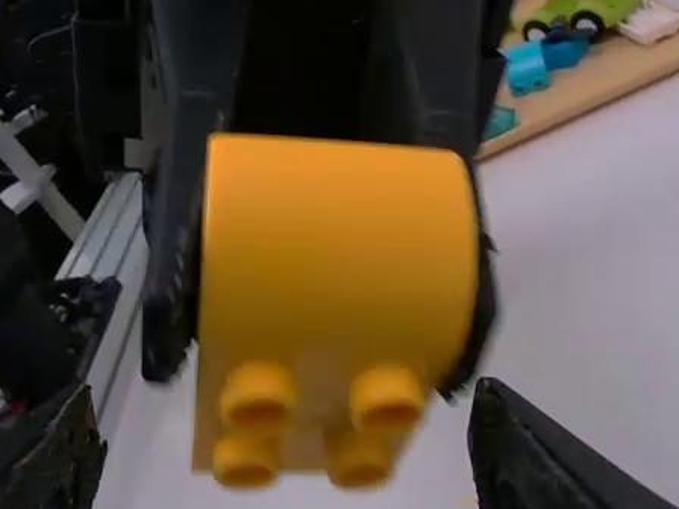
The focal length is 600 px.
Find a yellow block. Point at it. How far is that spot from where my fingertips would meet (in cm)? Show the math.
Where the fingertips would meet: at (285, 414), depth: about 9.5 cm
Yellow block: at (341, 246), depth: about 6.8 cm
Ahead = object depth - fingertip depth = 6.8 - 9.5 = -2.7 cm
Right of the fingertips: about 0.6 cm
Down from the fingertips: about -2.9 cm
Straight-line distance = sqrt(ahead^2 + right^2 + down^2) = sqrt((-2.7)^2 + 0.6^2 + (-2.9)^2) = 4.0 cm
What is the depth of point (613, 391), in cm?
26.0
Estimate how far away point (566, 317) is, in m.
0.303
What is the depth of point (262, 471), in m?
0.080
